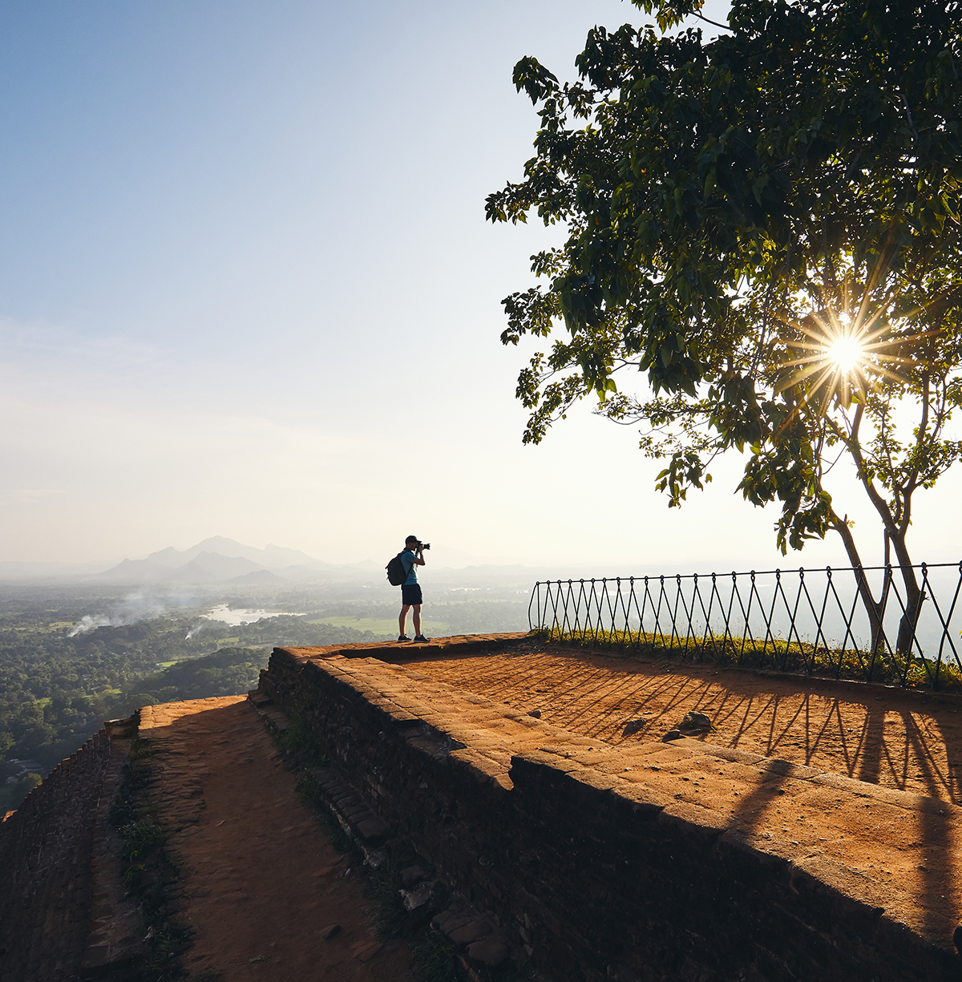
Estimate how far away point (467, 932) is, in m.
3.758
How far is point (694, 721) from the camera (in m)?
5.121
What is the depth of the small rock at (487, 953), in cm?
358.0
